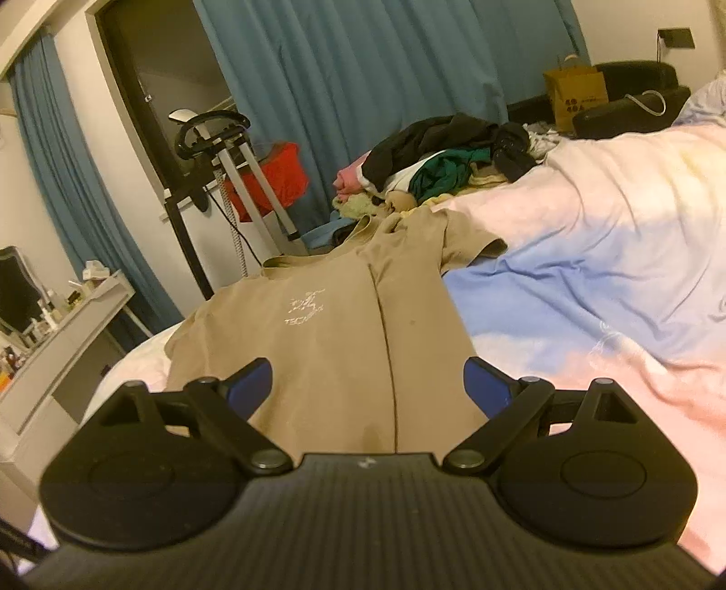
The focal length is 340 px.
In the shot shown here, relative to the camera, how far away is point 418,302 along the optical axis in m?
0.347

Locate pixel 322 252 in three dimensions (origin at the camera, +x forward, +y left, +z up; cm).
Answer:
(125.2, 17.1, 11.3)

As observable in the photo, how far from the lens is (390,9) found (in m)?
1.096

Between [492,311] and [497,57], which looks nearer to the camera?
[492,311]

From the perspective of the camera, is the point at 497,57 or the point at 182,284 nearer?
the point at 497,57

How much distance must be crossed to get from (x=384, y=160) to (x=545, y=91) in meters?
0.996

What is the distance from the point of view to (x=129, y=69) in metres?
1.216

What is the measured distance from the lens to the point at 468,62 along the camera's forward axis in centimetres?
118.5

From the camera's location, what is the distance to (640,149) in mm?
376

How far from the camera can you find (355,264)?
0.446 metres

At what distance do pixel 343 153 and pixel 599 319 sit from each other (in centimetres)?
131.7

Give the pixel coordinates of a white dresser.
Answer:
(68,336)

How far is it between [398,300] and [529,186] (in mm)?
284

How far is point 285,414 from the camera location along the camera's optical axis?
0.936 feet

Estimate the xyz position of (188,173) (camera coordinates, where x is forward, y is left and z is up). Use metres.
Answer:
(1.532, 0.941, 0.576)

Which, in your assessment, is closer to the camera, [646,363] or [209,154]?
[646,363]

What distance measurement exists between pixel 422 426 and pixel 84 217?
6.477 feet

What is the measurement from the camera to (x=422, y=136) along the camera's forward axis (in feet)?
3.337

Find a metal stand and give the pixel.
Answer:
(245, 182)
